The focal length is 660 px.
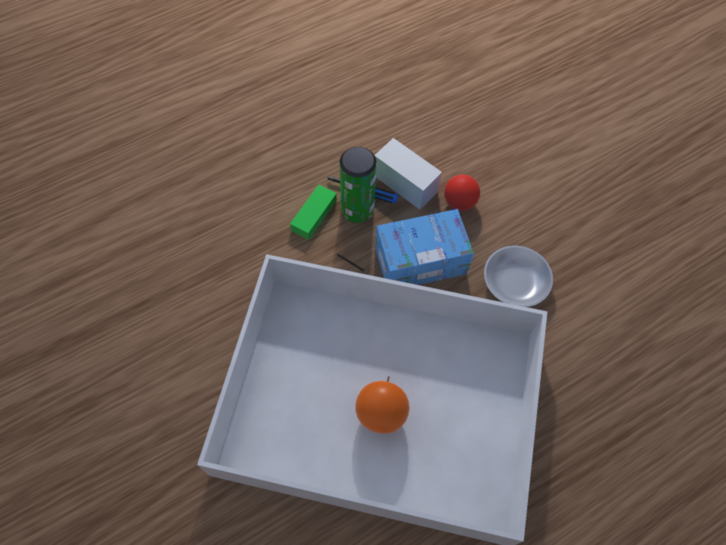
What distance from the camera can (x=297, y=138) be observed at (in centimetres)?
112.9

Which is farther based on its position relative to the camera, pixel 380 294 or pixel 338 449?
pixel 380 294

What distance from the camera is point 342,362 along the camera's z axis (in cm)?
94.5

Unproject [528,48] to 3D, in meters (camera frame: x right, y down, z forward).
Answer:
(0.307, -0.417, 1.230)

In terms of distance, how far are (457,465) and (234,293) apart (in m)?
0.41

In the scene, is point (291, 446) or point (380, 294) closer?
point (291, 446)

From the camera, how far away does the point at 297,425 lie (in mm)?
904

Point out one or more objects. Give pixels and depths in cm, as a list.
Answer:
- bowl [518,275]: 101.0 cm
- box [424,248]: 95.7 cm

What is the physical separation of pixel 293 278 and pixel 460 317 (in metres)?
0.25

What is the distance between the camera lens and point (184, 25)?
1246mm

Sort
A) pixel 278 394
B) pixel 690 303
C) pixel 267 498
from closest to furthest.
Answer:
pixel 267 498, pixel 278 394, pixel 690 303

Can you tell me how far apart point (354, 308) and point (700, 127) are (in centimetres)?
69.4

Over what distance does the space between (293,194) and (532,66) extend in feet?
1.67

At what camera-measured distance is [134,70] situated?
3.915 ft

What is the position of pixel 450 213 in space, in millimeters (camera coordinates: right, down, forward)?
(130, -87, 985)

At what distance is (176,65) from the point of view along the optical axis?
120.0cm

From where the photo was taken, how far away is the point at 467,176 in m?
1.03

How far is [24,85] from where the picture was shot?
1.17 m
